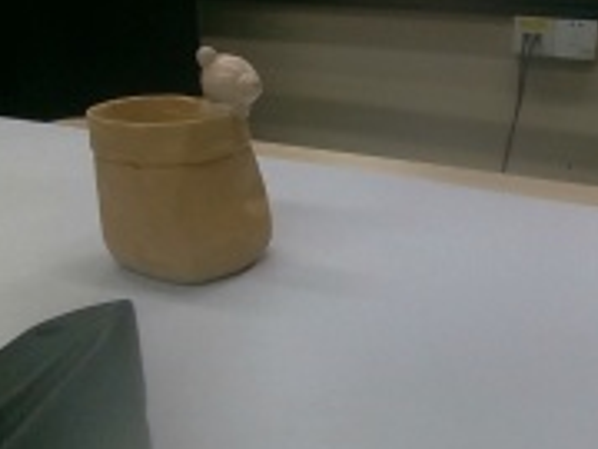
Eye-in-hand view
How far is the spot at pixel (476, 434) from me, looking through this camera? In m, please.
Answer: 0.24 metres
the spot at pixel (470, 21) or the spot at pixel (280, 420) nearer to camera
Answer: the spot at pixel (280, 420)
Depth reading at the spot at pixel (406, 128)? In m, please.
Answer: 1.66 metres
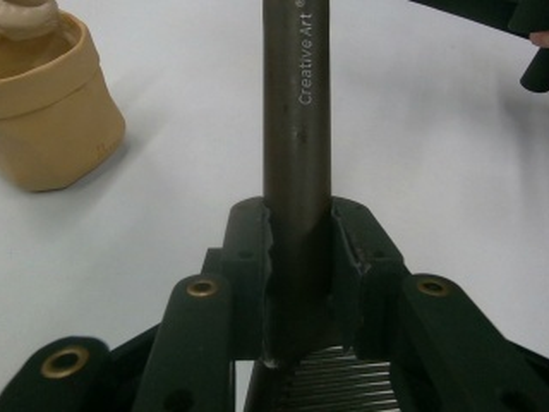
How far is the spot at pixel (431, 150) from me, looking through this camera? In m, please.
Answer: 0.30 metres
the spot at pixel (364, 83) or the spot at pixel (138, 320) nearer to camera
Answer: the spot at pixel (138, 320)
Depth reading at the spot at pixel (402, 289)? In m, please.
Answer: 0.07 metres
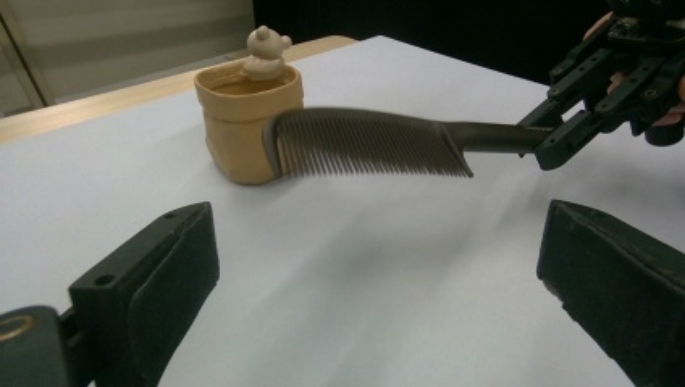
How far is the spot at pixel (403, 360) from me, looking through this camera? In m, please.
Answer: 0.18 metres
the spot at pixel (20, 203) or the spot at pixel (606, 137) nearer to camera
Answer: the spot at pixel (20, 203)
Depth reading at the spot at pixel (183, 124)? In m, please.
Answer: 0.34 metres
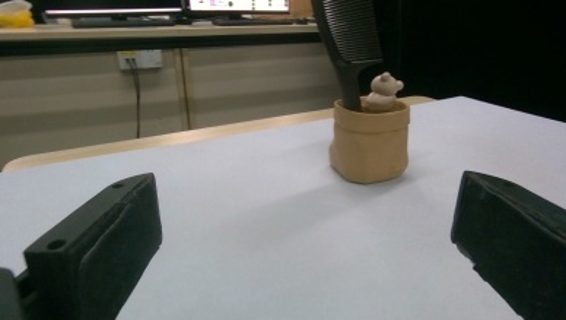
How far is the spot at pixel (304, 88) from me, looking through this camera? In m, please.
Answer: 1.81 metres
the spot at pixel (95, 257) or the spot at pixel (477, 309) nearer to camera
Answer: the spot at pixel (95, 257)
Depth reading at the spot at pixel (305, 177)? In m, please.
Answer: 0.35 metres
